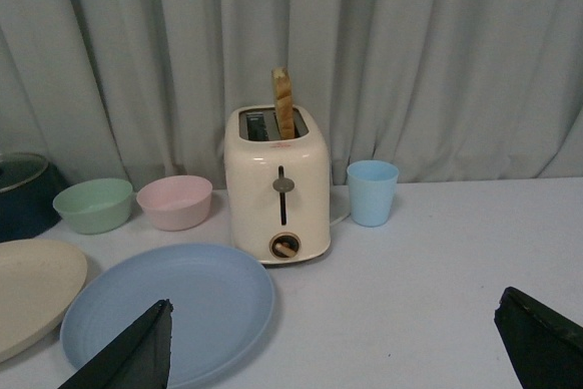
### How far do the fingertips need to slide left or right to match up with the cream toaster at 277,177 (millimetres)?
19 mm to the left

### Are my finger tips less than 200 mm off from the blue plate at 219,290?
[a] No
[b] Yes
[a] No

### Along the approach axis only, how far from the fingertips to the cream toaster at 277,177?
[a] 348 mm
[b] 174 mm
[a] 348 mm

